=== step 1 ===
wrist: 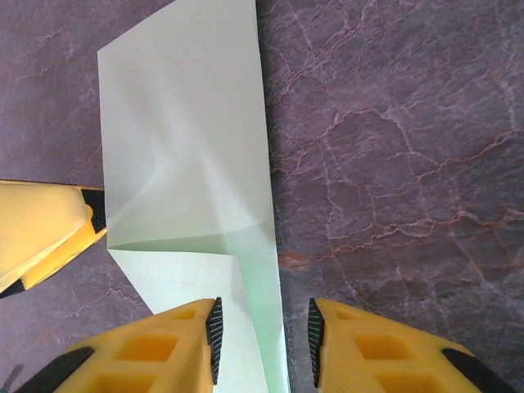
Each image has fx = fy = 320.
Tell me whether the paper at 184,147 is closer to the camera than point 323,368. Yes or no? no
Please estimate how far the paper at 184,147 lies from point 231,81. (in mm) 34
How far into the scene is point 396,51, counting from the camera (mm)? 89
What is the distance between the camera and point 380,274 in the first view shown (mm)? 94
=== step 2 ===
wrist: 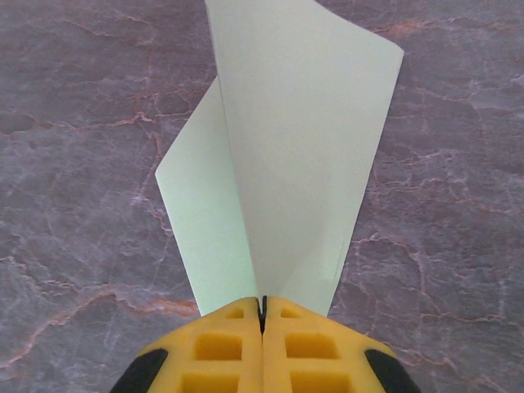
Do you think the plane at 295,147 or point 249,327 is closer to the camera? point 249,327
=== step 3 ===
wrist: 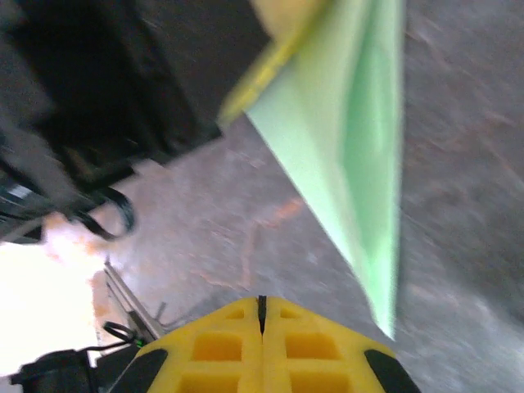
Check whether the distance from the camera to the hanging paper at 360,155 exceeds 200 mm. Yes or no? no
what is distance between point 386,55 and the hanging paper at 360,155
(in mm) 33
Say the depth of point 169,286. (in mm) 328
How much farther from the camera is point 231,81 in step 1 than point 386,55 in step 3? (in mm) 20
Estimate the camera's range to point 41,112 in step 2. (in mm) 191
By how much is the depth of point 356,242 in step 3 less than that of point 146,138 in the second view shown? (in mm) 43
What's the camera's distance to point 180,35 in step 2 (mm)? 205
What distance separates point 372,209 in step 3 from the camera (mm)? 114
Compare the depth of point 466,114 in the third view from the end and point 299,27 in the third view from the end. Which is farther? point 299,27 in the third view from the end
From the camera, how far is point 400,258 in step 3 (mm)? 109
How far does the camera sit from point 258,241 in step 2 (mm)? 124
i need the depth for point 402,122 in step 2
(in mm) 143
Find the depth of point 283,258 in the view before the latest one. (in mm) 119
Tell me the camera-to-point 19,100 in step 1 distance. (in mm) 252
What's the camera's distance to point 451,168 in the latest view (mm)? 91
